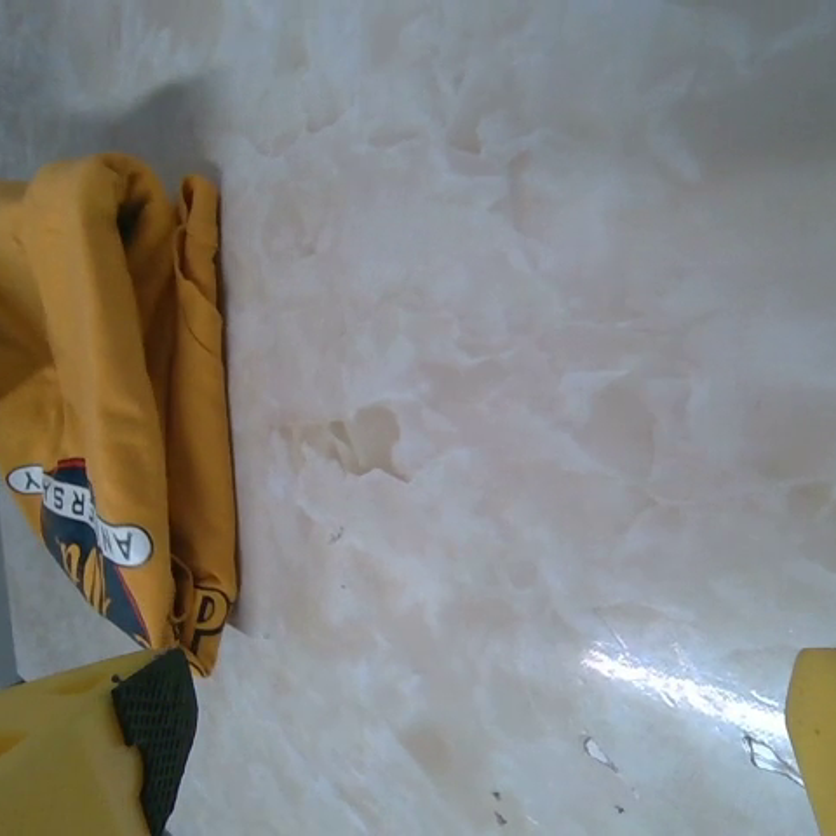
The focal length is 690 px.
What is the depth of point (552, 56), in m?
0.181
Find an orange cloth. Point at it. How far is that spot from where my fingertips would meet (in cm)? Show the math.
Where the fingertips would meet: at (490, 684), depth ≈ 9.3 cm
Orange cloth: at (93, 331), depth ≈ 27.3 cm
Forward = object depth − fingertip depth = 27.3 − 9.3 = 18.0 cm
Right of the fingertips ≈ -15.8 cm
Down from the fingertips ≈ -7.3 cm
Total distance = √(forward² + right² + down²) = √(18.0² + (-15.8)² + (-7.3)²) = 25.0 cm
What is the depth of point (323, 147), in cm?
24.8
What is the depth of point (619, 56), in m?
0.169
